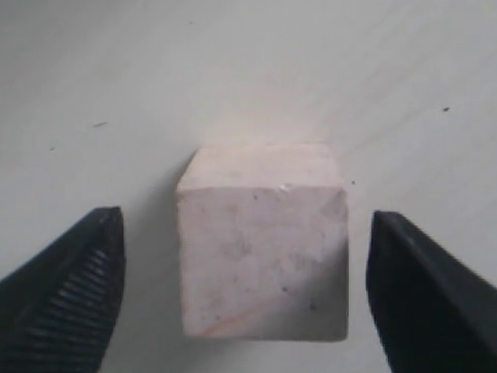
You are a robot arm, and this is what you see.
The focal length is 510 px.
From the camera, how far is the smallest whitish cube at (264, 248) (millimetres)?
118 mm
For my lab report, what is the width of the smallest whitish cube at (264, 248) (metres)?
0.039 m
